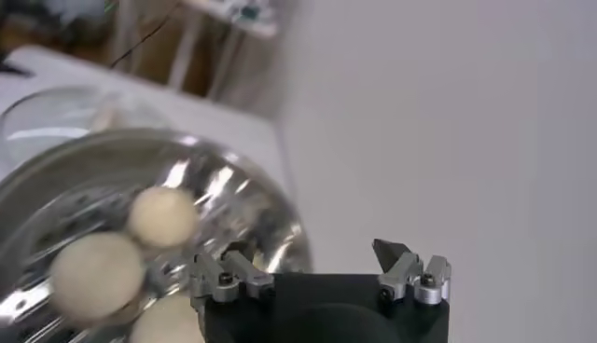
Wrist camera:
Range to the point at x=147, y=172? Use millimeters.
That's 405 mm.
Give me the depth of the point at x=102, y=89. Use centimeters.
That's 66.4 cm.
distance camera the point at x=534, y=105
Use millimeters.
That's 329 mm.
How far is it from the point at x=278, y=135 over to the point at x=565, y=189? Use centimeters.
Roughly 68.2 cm.
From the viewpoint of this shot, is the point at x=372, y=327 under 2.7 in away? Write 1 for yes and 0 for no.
0
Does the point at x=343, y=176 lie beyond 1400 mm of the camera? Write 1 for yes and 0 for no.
0
